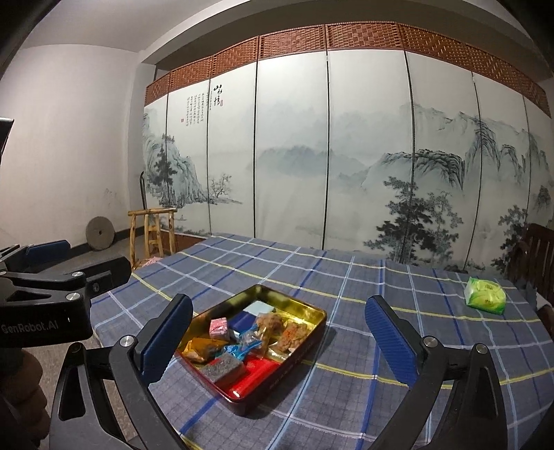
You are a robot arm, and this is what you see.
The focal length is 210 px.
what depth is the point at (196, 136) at 1.567 meters
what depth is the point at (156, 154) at 1.798 meters
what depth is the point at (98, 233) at 2.208 meters
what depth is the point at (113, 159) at 2.271 meters
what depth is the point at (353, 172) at 1.122 meters
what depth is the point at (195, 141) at 1.580 meters
